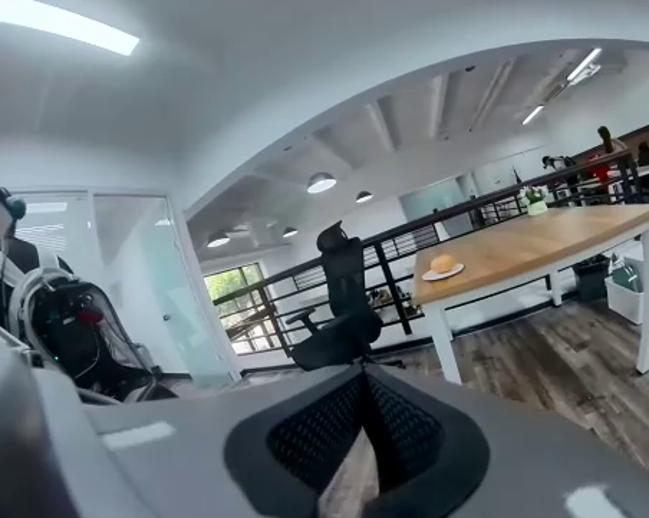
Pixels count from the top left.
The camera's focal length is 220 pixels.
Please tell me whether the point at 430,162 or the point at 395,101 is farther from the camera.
the point at 430,162
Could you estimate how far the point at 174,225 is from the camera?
7.9 ft
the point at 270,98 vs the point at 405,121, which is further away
the point at 405,121
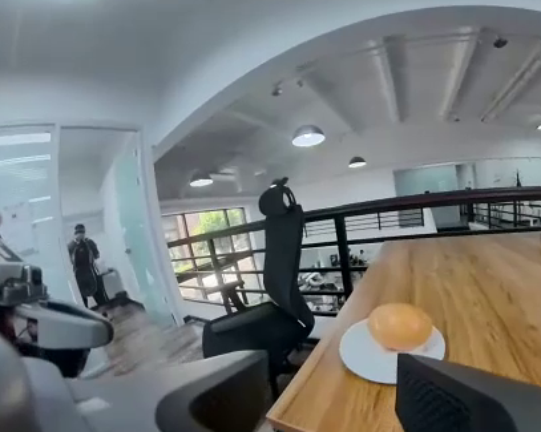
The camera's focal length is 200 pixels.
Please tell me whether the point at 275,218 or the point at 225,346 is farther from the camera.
the point at 275,218
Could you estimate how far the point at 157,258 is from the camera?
7.4 ft
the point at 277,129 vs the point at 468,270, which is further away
the point at 277,129
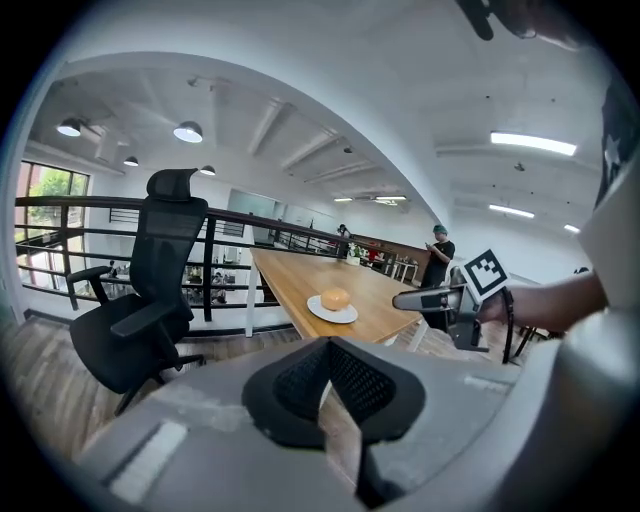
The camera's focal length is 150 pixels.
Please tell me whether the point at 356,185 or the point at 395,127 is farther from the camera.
the point at 356,185
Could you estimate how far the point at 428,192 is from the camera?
8.4 ft
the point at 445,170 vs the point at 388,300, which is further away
the point at 445,170
